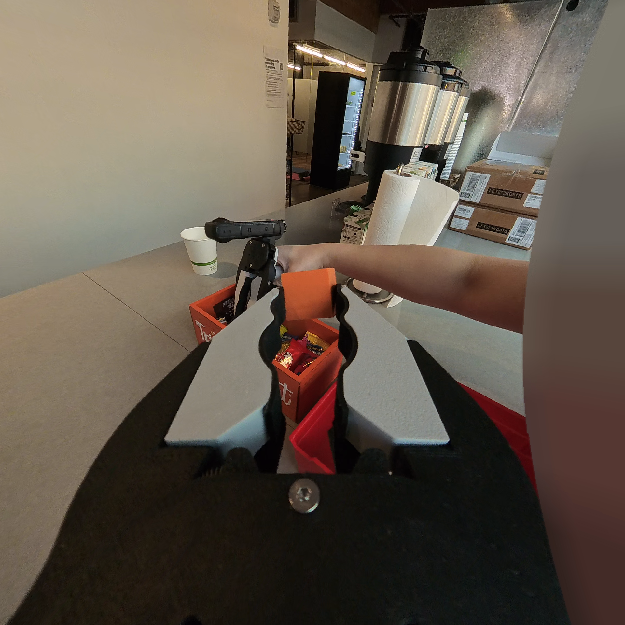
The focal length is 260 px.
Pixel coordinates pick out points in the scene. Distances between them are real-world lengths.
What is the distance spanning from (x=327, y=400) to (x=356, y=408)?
0.286m

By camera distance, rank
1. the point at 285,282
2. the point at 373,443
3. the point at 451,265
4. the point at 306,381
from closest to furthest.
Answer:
the point at 373,443 < the point at 285,282 < the point at 306,381 < the point at 451,265

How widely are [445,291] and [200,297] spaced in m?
0.541

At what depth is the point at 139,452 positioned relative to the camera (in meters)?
0.061

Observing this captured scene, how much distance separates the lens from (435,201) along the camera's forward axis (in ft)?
1.870

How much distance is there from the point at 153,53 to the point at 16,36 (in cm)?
68.4

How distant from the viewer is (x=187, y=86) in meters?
1.932

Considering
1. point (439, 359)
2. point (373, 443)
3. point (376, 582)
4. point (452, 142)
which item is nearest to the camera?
point (376, 582)

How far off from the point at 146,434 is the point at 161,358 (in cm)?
49.0

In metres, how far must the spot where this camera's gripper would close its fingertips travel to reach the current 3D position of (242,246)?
0.802

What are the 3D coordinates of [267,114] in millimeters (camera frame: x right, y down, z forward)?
(-449, -1955, 2592)

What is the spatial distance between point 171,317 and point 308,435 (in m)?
0.422

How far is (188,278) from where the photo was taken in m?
0.710

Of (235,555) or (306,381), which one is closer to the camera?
(235,555)

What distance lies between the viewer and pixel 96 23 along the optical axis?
4.764 ft

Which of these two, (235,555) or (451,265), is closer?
(235,555)

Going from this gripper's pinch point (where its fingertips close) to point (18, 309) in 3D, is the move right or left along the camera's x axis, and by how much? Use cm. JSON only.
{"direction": "left", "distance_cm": 63.3}

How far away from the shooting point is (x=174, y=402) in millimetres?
73

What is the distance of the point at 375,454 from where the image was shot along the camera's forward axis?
0.196 ft

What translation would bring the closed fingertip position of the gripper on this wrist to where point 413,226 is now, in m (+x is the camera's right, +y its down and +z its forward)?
(0.236, -0.185, 0.457)

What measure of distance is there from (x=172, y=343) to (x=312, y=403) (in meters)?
0.306

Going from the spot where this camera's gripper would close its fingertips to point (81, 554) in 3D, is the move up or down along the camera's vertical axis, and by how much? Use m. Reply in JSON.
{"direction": "down", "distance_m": 0.057}

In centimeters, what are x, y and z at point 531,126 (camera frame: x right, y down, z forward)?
(133.2, -113.2, 159.3)

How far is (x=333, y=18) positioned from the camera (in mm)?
4691

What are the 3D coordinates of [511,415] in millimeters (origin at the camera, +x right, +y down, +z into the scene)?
(257, 133, 339)

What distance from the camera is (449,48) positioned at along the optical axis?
1.629 meters

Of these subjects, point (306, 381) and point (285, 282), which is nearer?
point (285, 282)
